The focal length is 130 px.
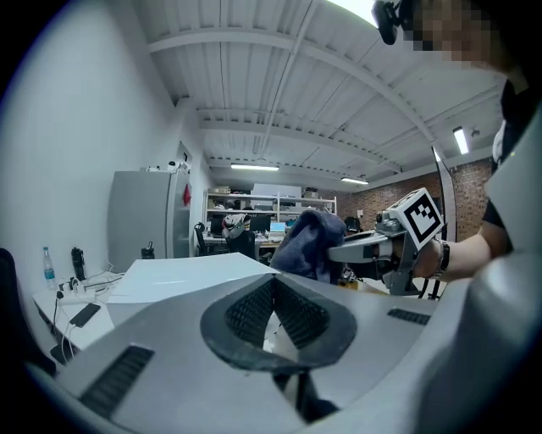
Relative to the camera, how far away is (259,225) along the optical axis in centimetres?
309.8

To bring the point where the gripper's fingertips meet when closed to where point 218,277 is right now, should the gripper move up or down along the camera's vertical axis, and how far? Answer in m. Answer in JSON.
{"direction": "down", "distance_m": 0.131}

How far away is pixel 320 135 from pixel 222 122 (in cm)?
192.3

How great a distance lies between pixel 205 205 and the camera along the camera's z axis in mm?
3140

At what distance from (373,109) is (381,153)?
1.676 m

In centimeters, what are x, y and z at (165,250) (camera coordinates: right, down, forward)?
(-71.2, 25.5, 69.7)

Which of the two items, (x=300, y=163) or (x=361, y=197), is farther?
(x=361, y=197)

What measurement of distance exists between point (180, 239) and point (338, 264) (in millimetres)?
1096

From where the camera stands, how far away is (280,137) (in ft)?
7.294

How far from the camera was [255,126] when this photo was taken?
205.0cm

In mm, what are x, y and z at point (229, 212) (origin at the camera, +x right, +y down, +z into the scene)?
(-1164, -5, 3466)

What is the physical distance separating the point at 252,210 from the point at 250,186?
4.719 ft

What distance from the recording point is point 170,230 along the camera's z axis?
719 mm

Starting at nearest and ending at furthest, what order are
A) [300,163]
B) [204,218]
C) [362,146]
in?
1. [362,146]
2. [204,218]
3. [300,163]

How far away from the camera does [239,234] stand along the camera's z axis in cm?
155.3

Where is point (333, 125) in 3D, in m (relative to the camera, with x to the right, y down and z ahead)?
(1.127, -1.606, 1.953)

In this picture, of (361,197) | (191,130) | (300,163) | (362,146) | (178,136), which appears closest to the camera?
(178,136)

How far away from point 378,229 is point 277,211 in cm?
336.3

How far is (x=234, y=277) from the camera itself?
0.336 metres

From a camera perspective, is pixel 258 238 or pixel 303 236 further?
pixel 258 238

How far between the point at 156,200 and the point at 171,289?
768 millimetres

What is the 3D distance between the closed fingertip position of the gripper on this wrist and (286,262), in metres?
0.079

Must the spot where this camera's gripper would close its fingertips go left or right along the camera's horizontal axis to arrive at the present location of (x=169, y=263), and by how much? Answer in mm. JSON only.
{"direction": "left", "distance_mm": 371}

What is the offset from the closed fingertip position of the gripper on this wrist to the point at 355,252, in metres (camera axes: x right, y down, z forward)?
(0.115, 0.005, 0.056)

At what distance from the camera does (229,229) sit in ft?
5.198

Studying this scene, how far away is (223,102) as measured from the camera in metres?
1.555

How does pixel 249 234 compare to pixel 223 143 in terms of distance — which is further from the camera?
pixel 223 143
